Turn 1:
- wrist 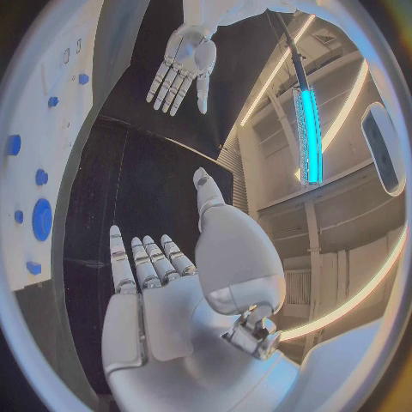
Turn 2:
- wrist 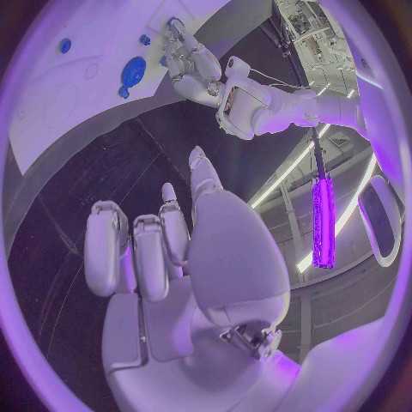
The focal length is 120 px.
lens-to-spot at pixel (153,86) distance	26.8 cm
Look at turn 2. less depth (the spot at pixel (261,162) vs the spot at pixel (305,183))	The spot at pixel (261,162)
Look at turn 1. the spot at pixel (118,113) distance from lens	61.7 cm
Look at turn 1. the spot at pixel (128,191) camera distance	71.0 cm
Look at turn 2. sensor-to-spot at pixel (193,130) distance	95.3 cm
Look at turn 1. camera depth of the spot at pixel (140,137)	76.2 cm
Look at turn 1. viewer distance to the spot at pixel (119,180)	67.4 cm
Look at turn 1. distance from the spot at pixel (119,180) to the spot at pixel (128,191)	8.9 cm
